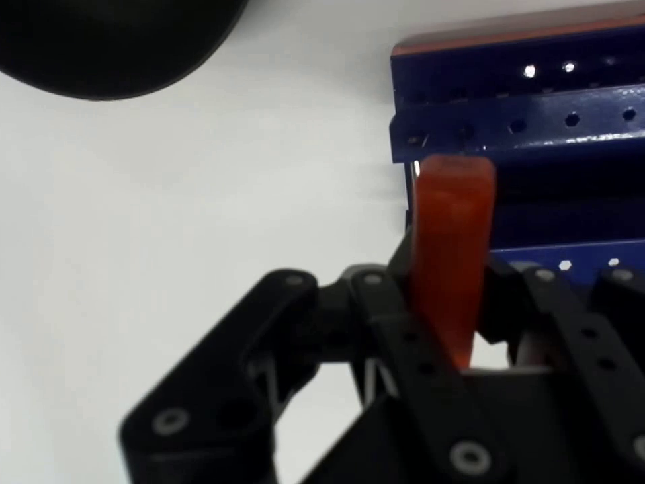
- Any idea how far pixel <36, 235> is from pixel <73, 149>? Measure in m. Digits only.
= 0.080
- Please estimate how far pixel <542, 339> lies from pixel <225, 88>. Measure in m. Digits only.
= 0.248
- Say the depth of pixel <73, 149>. Measure in m. Digits only.
= 0.339
- Need to know the nearer one: pixel <36, 235> or pixel <583, 370>.
= pixel <583, 370>
- Measured from the camera, is pixel <256, 279> farther than pixel <177, 381>? (Y/N)
= Y
